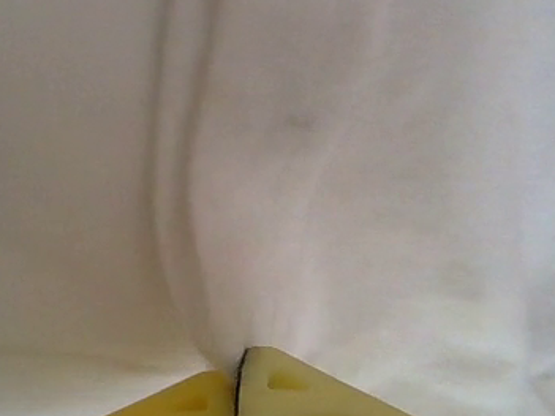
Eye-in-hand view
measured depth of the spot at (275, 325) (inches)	4.8
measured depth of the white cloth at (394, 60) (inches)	4.0
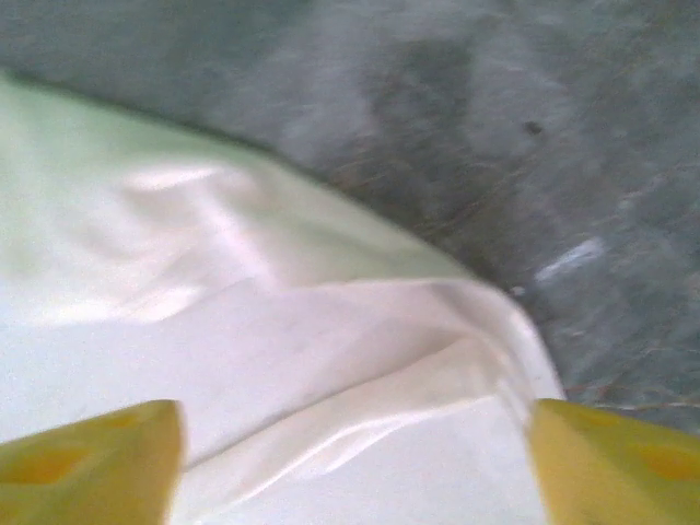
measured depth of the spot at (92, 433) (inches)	2.9
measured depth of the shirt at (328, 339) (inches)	6.9
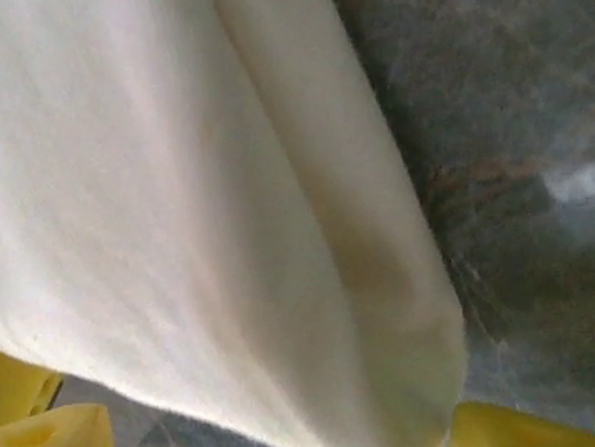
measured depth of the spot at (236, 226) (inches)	3.3
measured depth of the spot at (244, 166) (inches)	3.2
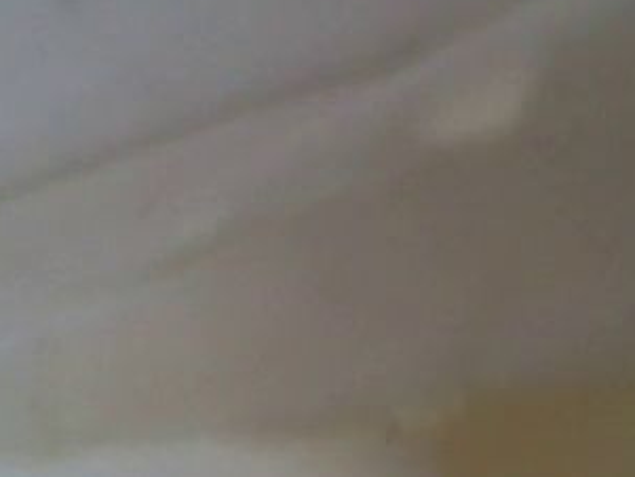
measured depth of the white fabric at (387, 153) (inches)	2.9
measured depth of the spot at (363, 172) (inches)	3.0
